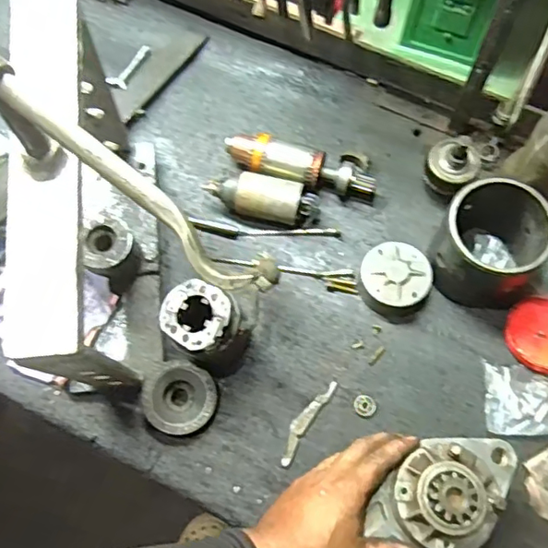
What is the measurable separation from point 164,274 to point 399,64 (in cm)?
41.0

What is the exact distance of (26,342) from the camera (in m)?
0.389

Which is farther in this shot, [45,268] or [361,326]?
[361,326]

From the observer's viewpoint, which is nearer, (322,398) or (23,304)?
(23,304)

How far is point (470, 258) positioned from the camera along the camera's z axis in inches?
23.19

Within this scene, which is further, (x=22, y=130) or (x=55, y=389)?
(x=55, y=389)

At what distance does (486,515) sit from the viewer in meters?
0.491

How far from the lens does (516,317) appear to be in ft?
2.165

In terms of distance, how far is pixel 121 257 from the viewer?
0.609 meters

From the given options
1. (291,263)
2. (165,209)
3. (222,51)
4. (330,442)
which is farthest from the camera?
(222,51)

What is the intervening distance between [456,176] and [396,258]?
12.2 cm

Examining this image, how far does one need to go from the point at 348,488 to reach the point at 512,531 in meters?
0.228

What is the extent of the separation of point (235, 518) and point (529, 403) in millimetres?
336

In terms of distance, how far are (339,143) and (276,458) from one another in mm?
413

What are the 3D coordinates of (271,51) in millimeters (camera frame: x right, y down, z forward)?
(-3, -323, 825)

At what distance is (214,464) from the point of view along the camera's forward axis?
62.0 centimetres

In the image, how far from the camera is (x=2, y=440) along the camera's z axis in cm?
142.5

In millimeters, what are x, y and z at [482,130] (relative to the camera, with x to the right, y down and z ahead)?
(269, -185, 735)

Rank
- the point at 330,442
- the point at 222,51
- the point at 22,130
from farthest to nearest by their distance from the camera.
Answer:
the point at 222,51 → the point at 330,442 → the point at 22,130

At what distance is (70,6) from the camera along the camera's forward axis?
457 millimetres

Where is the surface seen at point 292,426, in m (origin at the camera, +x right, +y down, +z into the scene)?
(0.021, 0.170, 0.633)

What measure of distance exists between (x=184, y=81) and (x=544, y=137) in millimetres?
481

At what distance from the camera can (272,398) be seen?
653mm
